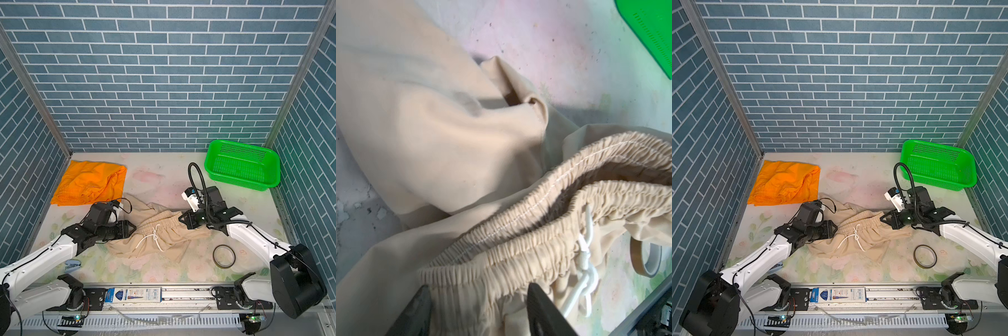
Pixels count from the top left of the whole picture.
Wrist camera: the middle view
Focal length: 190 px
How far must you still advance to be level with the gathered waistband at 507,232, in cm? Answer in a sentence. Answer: The fingertips would draw even with the gathered waistband at 507,232 after a forward move of 2.8 cm.
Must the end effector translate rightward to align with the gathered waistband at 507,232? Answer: yep
